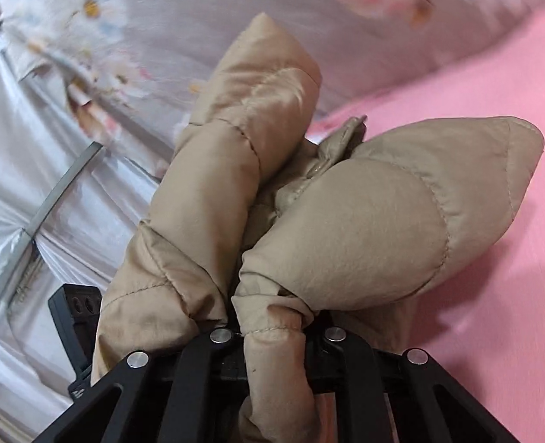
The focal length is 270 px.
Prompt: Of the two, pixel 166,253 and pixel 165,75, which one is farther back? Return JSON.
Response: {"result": "pixel 165,75"}

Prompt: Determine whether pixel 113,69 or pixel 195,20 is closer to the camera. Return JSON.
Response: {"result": "pixel 195,20"}

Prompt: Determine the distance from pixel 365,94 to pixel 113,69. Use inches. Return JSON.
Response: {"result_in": 21.5}

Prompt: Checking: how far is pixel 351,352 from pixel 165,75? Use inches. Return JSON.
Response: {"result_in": 22.3}

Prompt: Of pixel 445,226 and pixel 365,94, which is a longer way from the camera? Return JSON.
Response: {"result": "pixel 365,94"}

